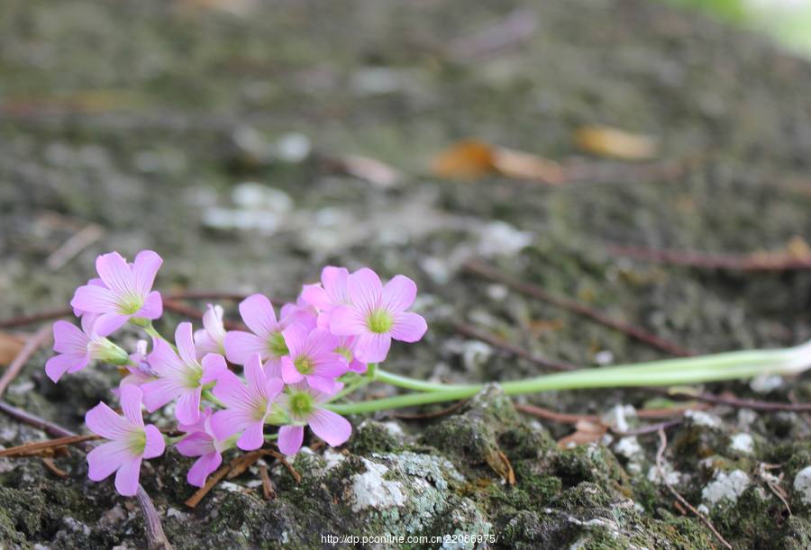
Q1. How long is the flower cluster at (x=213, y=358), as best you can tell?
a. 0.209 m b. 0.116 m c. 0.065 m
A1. c

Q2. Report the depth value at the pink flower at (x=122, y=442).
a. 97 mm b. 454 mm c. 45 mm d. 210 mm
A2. d

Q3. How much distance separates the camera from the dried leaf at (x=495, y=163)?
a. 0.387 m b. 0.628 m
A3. a

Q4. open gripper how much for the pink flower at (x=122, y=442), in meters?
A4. 0.018 m.

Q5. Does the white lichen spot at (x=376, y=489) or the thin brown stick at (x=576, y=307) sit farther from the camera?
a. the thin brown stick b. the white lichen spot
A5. a

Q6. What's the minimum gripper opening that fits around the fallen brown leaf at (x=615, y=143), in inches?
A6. 0.4 in.

